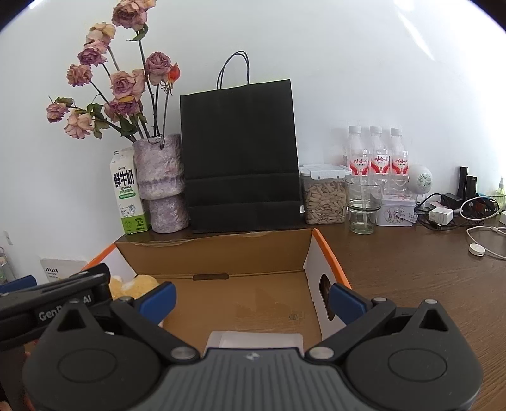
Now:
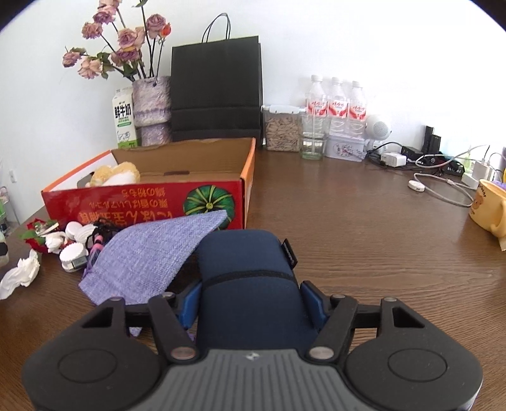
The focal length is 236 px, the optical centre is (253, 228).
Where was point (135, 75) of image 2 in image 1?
[136, 133]
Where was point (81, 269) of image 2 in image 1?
out of view
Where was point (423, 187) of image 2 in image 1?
[483, 250]
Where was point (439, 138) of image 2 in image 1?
[475, 178]
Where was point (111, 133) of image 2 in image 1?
[112, 204]
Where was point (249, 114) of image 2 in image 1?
[285, 182]
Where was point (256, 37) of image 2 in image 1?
[287, 81]
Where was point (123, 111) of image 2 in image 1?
[125, 179]
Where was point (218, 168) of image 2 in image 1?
[267, 268]
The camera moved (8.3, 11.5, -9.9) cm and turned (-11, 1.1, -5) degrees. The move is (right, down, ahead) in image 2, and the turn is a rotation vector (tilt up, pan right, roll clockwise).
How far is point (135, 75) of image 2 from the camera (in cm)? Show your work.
Same point in image 1: (136, 133)
Lens distortion: too large to triangulate
Depth by eye ≈ 54.3 cm
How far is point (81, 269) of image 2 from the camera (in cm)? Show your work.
Same point in image 1: out of view, so can't triangulate
Depth by eye ≈ 22.0 cm
